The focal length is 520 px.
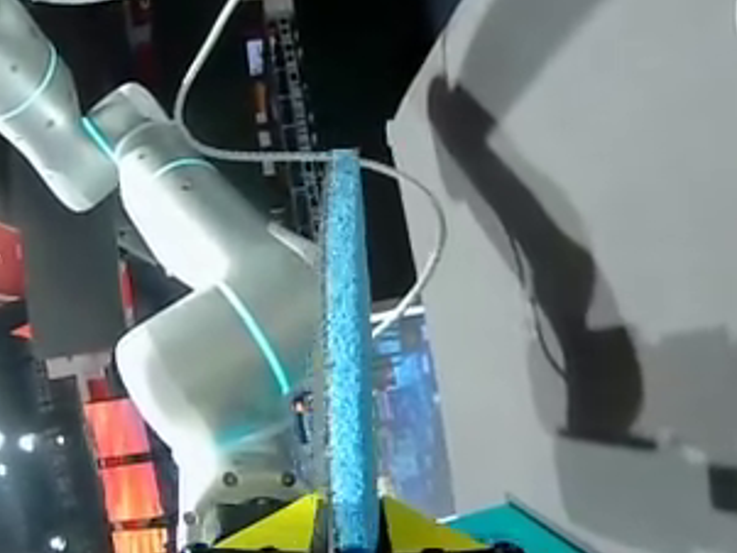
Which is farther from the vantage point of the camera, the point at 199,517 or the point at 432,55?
the point at 432,55

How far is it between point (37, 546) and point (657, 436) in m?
6.186

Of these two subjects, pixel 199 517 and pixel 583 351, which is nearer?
pixel 199 517

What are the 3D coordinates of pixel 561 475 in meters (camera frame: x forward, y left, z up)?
(0.483, -0.201, -0.205)

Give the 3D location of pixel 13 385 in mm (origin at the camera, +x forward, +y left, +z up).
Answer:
(4570, 3853, -1108)

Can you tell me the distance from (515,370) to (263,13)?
2.410 metres

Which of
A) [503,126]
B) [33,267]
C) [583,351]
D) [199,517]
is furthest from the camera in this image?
[33,267]

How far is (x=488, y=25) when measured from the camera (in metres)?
0.488

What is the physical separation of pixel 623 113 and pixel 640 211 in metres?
0.071

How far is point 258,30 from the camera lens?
7.769 feet

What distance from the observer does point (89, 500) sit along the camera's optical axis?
16.047ft

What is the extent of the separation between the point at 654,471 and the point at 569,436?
13.4cm

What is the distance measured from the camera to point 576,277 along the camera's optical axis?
0.425m

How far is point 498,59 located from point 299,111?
6.537ft

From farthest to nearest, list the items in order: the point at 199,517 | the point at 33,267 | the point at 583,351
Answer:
the point at 33,267 > the point at 583,351 > the point at 199,517

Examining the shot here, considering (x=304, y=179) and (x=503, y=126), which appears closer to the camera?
(x=503, y=126)

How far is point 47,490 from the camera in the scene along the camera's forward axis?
15.561 feet

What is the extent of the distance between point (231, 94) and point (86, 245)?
980 millimetres

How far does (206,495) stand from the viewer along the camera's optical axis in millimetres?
266

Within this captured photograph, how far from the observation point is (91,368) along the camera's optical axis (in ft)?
17.073

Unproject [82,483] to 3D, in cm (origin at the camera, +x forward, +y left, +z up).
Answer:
(489.0, 326.7, -228.6)

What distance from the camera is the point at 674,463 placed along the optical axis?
31.2cm

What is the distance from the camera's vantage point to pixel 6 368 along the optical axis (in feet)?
14.711
